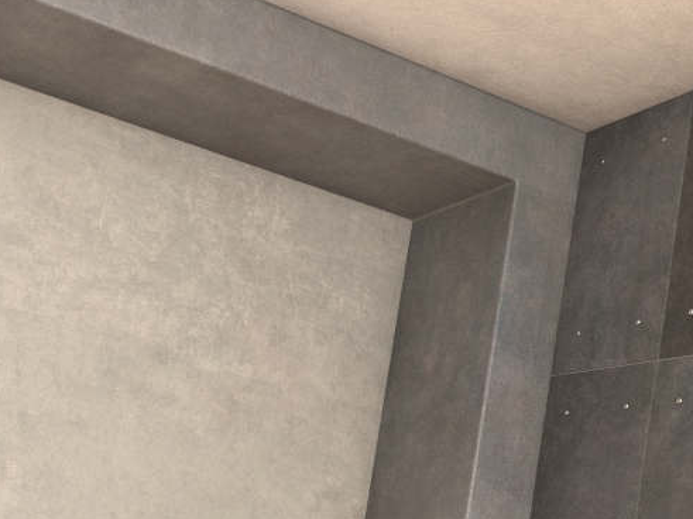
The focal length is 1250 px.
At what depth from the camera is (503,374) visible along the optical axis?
490 cm

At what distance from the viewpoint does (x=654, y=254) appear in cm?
471

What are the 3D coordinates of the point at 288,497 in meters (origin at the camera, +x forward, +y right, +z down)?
(5.16, -0.24, 0.99)

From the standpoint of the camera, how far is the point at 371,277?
5557mm

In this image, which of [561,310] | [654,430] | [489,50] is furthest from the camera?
[561,310]

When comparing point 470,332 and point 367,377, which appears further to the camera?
point 367,377

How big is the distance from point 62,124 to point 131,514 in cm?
155

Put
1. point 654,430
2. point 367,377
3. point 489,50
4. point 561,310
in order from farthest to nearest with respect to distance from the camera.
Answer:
1. point 367,377
2. point 561,310
3. point 489,50
4. point 654,430

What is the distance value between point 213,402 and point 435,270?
3.67ft

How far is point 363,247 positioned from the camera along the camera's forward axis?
18.2 feet

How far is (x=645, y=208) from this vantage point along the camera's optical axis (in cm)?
484

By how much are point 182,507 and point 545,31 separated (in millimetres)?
2231

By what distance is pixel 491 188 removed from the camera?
5.20m

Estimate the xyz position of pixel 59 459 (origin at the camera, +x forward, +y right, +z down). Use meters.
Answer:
(4.70, -1.10, 0.76)

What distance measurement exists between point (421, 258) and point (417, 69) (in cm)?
94

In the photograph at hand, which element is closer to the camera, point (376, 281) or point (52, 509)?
point (52, 509)

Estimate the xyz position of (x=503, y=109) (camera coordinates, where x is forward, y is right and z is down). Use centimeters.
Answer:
(511, 61, -57)

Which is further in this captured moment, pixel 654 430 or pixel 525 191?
pixel 525 191

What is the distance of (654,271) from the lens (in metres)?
4.69

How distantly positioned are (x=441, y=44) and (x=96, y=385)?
181 centimetres

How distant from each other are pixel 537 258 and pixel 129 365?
167cm

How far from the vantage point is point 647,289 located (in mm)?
4685

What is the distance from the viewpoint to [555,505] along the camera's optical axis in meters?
4.74
